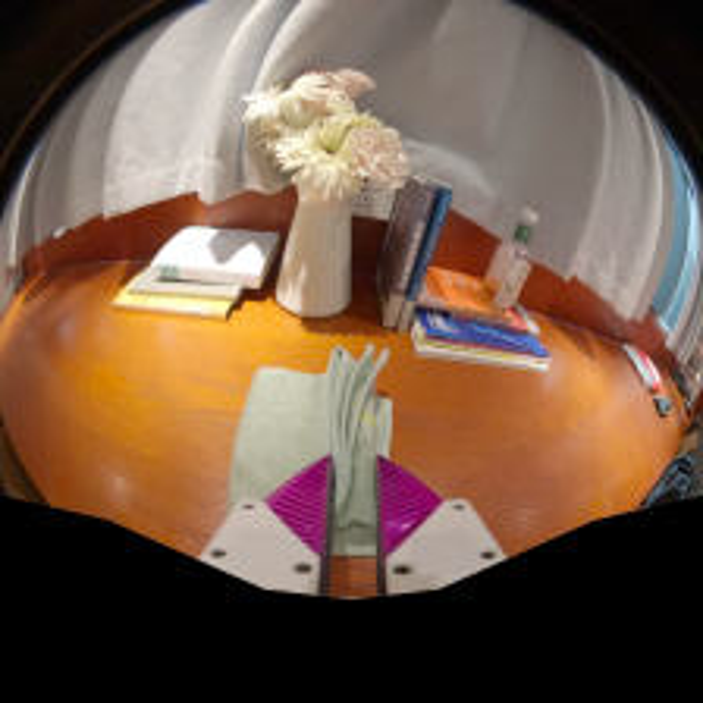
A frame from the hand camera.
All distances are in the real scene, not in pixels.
What distance is there between point <246, 284> and point <547, 343>? Reply in plain English. Answer: Going straight from point <246, 284> to point <547, 343> covers 64.6 centimeters.
checking depth order, point <186, 343> or point <488, 180> nearer the camera? Reply in plain English. Answer: In this photo, of point <186, 343> and point <488, 180>, the one closer to the camera is point <186, 343>.
Work out how far point <293, 130> is from the camera's viewpoint. Reply in plain English. Answer: The depth of point <293, 130> is 23.3 centimeters.
Estimate the distance between the camera and point <535, 378>. Reply in plain English. Answer: Point <535, 378> sits 42.3 centimeters from the camera.
Estimate depth: point <547, 343>. Reply in plain English. Answer: Point <547, 343> has a depth from the camera of 52.3 centimeters.
For my depth test, please say which of point <246, 284> and point <183, 390> is the farther object. Reply in plain English. Answer: Of point <246, 284> and point <183, 390>, the one farther from the camera is point <246, 284>.
I want to know how far point <186, 343> is from point <488, 180>. Reply in plain English. Answer: The distance separating point <186, 343> and point <488, 180> is roughly 61.3 centimeters.
